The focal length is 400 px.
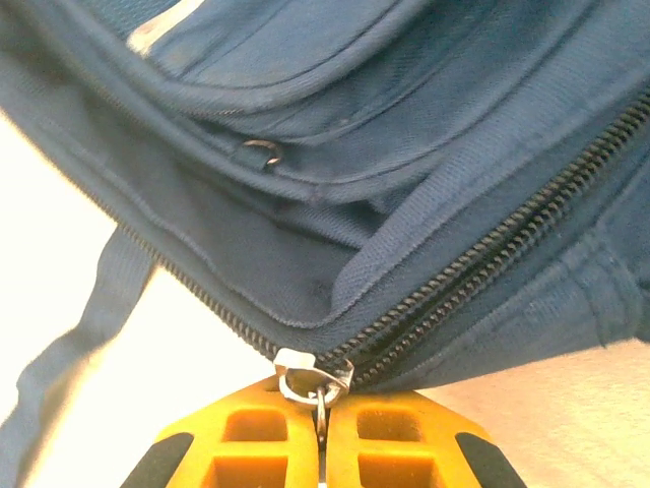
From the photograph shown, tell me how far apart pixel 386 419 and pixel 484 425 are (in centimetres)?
6.8

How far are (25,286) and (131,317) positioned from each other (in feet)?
0.24

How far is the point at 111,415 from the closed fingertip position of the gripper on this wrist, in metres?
0.12

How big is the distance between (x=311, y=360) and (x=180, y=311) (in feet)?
0.36

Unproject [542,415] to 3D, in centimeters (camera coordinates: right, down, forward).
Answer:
(6.6, 5.2, 11.8)

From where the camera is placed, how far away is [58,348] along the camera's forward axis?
7.24 inches

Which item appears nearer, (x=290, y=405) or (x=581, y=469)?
(x=290, y=405)

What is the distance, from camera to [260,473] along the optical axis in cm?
6.0

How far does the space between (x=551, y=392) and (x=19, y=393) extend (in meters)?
0.22

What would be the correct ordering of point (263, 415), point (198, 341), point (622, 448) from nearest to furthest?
point (263, 415) < point (622, 448) < point (198, 341)

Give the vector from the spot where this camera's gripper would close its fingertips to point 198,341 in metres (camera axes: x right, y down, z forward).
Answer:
(-0.051, 0.006, 0.068)

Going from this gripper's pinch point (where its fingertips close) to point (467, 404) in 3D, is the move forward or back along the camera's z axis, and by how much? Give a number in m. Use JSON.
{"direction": "forward", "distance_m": 0.031}

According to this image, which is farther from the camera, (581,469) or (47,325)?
(47,325)

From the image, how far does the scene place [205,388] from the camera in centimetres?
15.7

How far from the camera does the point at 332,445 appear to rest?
0.06m

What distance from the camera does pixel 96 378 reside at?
0.18 metres

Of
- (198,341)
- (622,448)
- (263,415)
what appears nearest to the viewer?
(263,415)

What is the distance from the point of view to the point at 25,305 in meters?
0.20

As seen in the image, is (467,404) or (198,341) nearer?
(467,404)

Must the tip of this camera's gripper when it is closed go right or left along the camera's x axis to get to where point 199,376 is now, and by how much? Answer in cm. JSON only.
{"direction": "left", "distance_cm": 5.0}

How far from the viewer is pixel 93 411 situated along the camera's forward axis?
0.17m

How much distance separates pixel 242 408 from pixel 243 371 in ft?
0.28

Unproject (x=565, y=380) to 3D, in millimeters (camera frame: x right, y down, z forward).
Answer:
(72, 41, 118)

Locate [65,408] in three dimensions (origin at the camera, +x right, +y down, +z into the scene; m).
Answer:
(-0.116, 0.075, 0.179)

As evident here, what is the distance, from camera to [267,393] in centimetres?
7.7

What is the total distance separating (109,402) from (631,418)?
0.621 feet

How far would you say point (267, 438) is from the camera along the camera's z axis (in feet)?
0.24
